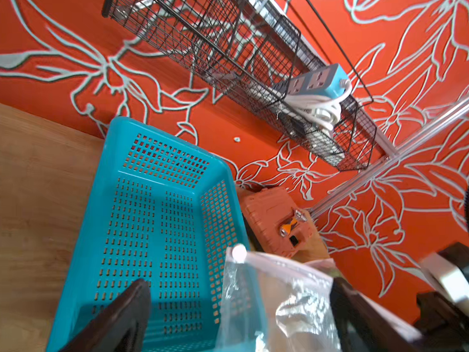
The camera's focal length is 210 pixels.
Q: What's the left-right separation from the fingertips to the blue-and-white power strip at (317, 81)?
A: 125 millimeters right
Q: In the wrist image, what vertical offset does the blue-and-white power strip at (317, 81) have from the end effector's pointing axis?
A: 48 millimeters up
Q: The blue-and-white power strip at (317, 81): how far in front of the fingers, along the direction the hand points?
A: about 299 millimeters
